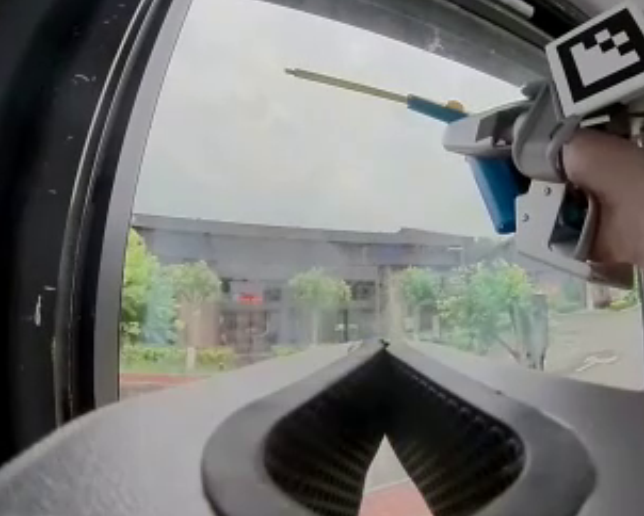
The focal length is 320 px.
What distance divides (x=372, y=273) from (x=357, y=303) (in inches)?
1.28

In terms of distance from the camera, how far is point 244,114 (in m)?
0.285

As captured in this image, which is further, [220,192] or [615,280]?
[220,192]

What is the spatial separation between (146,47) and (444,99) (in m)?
0.336

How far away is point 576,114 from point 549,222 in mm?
65

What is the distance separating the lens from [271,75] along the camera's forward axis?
293mm

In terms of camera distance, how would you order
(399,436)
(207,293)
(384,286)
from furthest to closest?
(384,286) > (207,293) > (399,436)

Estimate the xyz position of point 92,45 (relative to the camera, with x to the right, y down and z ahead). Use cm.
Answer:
(-14.0, -11.3, 14.6)

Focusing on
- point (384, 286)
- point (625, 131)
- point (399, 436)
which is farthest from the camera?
point (384, 286)

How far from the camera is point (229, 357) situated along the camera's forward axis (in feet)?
0.913

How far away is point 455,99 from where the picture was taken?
1.178 ft

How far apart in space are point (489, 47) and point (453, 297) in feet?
1.255

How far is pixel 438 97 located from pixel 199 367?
39.2cm

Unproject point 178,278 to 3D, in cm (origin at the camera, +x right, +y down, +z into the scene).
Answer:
(-11.9, 1.9, 26.7)

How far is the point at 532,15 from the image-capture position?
0.290 m

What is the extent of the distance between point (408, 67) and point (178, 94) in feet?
0.877

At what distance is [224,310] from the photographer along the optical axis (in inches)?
10.93

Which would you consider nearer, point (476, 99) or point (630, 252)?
point (630, 252)

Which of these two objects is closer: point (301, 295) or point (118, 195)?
point (118, 195)

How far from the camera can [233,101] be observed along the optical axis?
0.282m

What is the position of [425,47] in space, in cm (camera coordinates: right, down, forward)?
(13.0, -27.4, 34.7)

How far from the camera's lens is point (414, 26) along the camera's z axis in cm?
34.2

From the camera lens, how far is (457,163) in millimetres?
354
